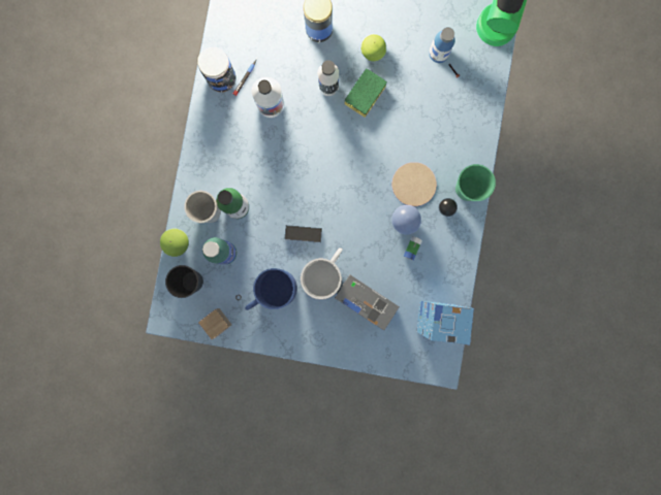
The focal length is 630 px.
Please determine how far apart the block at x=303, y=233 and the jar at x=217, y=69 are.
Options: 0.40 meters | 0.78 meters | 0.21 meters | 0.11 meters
0.40 meters
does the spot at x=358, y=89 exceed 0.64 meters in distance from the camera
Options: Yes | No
Yes
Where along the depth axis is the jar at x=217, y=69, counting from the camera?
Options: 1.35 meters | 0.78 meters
1.35 meters
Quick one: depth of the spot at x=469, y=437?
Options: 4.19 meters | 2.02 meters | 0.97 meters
2.02 meters
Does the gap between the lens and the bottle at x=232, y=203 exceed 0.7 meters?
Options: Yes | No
Yes
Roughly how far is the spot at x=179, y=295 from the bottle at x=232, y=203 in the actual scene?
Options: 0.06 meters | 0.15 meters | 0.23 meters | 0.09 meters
0.23 meters
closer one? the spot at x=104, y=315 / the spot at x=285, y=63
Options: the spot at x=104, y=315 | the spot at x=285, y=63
the spot at x=285, y=63
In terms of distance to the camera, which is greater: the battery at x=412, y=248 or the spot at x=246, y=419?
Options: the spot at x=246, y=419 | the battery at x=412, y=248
the spot at x=246, y=419
